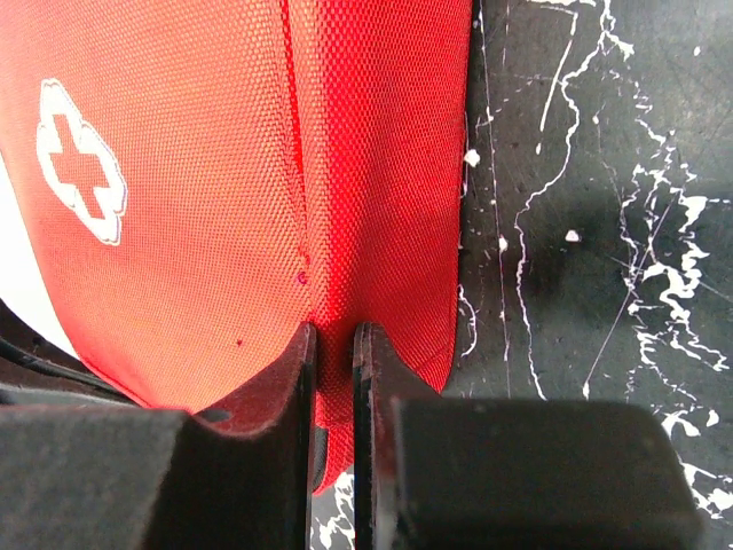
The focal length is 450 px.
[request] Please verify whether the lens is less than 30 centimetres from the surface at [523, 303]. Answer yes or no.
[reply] yes
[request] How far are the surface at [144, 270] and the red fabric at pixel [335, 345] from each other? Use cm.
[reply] 9.8 centimetres
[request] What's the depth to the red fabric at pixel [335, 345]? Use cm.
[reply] 14.2 centimetres
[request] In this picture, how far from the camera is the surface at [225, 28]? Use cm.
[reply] 12.0 centimetres
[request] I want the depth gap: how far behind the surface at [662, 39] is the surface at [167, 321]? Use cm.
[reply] 6.3 centimetres
